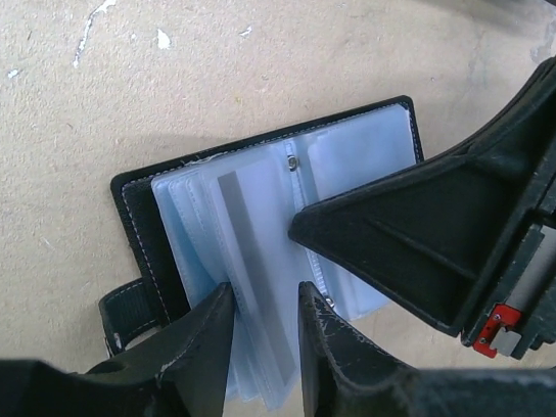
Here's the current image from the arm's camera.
**How far apart are the point at column 417, row 44 and the point at column 524, row 49 in real space, point to point in inches? Digits only.**
4

**How much farther from the camera is the point at column 338, row 89 than the point at column 87, row 253 in inches? Digits only.**
2

**From the camera, how far is the point at column 524, row 49 in inches? Digits only.**
11

**How far apart are the point at column 152, row 30 and the point at column 338, row 89 in real space, point to point in inches? Digits only.**
4

**For this image, determine the depth of the point at column 417, row 44. Report lengths in inches. Digits only.**
9

**Which is farther from the spot the photo was taken from, the point at column 551, row 164 or the point at column 152, row 30?**
point at column 152, row 30

**Estimate how far from the lens the point at column 285, row 224 is. Report lengths in inches. Digits only.**
7

**Please estimate how far the point at column 285, row 224 lies from the point at column 87, row 253. Report lengths in inches. Digits only.**
3

